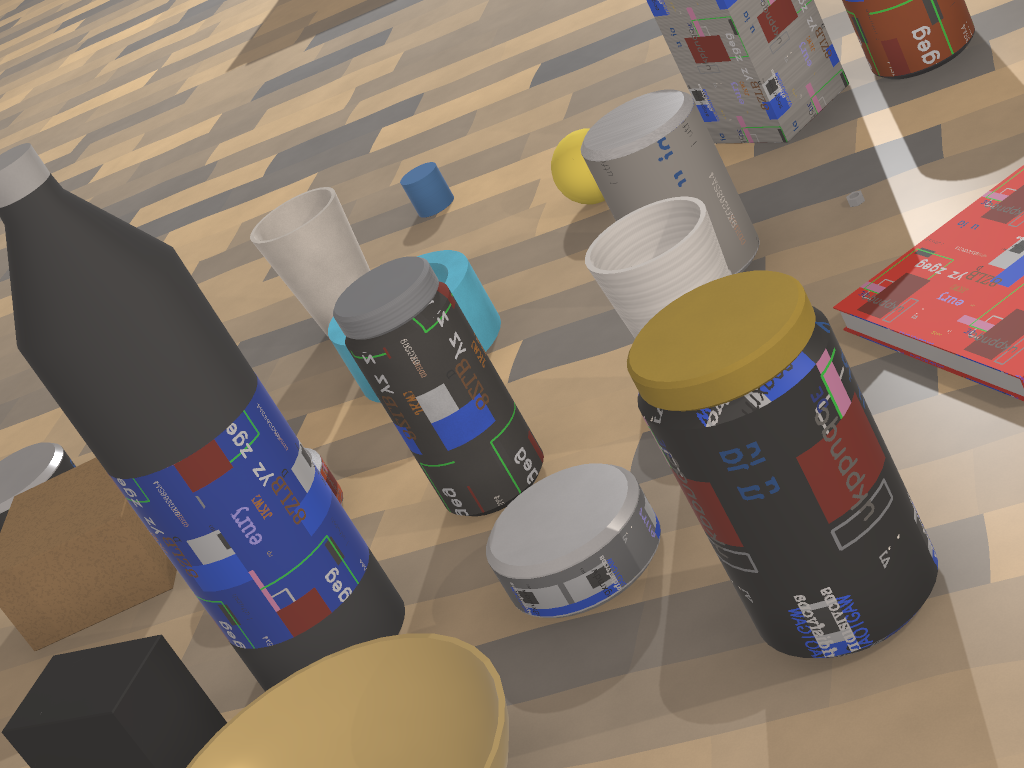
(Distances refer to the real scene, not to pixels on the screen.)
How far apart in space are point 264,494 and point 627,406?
0.790 ft

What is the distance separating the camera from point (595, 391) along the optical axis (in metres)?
1.052

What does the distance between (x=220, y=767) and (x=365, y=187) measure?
79.0 centimetres

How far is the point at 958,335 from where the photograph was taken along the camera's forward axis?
35.03 inches

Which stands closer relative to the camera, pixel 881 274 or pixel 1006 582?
pixel 1006 582

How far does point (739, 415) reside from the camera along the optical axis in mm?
694

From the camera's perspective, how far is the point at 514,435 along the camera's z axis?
0.980m

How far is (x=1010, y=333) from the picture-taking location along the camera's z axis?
0.870m

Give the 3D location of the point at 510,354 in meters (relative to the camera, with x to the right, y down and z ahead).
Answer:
(-0.001, -0.019, 1.145)

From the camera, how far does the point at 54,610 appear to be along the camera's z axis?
1.102m

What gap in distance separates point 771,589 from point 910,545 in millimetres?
62

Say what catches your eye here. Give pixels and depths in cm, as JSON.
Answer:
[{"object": "jar", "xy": [438, 386], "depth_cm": 94.8}, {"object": "box", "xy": [114, 710], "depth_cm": 87.3}]

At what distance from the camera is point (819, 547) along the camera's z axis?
2.375 feet

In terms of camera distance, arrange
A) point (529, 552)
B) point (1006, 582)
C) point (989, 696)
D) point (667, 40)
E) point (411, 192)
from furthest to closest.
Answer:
point (411, 192) → point (667, 40) → point (529, 552) → point (1006, 582) → point (989, 696)

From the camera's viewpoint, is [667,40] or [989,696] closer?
[989,696]

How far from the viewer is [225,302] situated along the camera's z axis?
1472 mm

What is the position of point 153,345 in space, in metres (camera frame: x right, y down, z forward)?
(-0.167, -0.018, 0.831)

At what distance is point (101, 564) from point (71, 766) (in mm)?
200
